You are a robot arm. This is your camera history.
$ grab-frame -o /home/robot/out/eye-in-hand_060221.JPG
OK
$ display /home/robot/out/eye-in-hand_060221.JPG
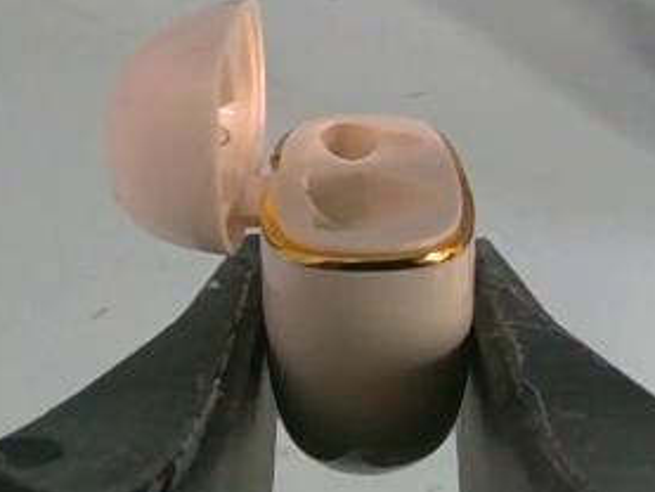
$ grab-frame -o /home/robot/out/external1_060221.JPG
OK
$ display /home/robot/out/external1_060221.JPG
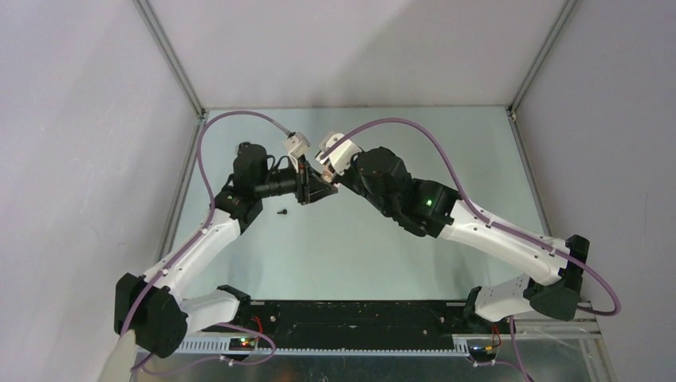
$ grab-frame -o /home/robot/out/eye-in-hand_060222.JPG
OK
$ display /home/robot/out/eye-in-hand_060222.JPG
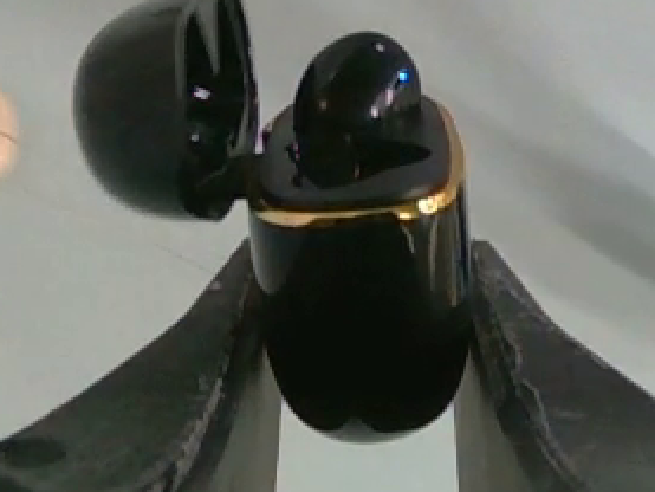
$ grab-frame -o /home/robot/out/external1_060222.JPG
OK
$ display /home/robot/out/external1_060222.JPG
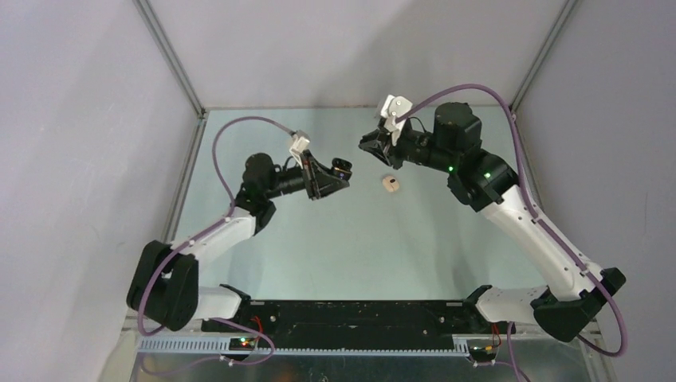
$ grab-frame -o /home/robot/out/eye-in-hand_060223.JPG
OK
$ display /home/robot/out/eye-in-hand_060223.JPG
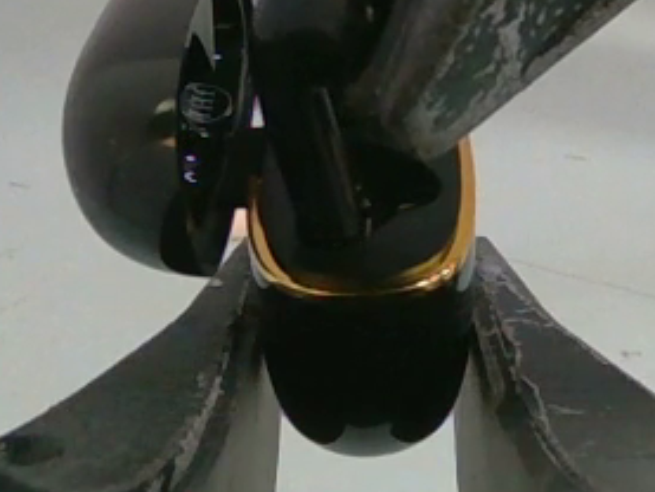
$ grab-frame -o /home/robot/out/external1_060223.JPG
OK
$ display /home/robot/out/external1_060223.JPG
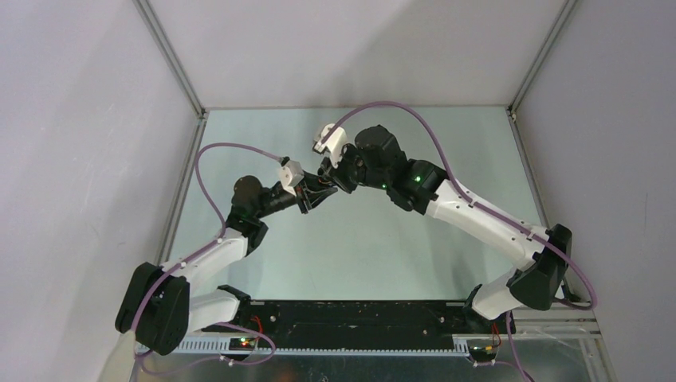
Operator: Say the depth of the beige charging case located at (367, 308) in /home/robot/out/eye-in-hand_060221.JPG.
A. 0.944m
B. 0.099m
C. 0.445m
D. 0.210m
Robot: B
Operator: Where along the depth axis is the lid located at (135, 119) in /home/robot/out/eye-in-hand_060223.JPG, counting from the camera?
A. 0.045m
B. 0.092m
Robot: B
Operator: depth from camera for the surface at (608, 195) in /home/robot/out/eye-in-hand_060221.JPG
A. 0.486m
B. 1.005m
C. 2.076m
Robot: A
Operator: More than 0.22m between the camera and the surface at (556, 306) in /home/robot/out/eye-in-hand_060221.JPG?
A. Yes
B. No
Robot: A
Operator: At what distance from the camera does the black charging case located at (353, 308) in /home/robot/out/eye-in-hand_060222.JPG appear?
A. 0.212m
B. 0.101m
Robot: B
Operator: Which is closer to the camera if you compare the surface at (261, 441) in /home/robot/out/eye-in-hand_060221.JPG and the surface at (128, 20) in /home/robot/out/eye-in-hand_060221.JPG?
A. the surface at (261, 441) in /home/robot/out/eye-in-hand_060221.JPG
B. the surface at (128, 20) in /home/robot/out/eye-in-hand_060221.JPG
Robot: A
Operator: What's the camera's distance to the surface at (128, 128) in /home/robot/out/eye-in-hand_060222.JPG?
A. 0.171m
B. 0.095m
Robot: B
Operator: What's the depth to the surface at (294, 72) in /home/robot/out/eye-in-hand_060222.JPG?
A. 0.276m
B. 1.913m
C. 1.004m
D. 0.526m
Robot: D
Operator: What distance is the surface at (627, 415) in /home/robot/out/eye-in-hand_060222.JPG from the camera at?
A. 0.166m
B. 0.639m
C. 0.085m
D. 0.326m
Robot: C
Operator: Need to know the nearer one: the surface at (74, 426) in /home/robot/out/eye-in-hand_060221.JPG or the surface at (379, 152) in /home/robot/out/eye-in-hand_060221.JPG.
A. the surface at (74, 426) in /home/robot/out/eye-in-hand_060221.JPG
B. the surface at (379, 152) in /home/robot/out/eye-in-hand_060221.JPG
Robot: A
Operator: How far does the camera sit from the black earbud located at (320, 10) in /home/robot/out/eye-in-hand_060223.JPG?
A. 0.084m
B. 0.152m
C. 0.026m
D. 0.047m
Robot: A
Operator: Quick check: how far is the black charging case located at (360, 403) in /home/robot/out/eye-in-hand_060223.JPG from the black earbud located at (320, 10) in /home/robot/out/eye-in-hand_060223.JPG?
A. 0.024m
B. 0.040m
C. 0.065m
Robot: B
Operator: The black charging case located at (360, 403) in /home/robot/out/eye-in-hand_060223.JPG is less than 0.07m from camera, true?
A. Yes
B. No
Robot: B
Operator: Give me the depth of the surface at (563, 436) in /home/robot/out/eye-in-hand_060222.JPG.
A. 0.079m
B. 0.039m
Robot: A
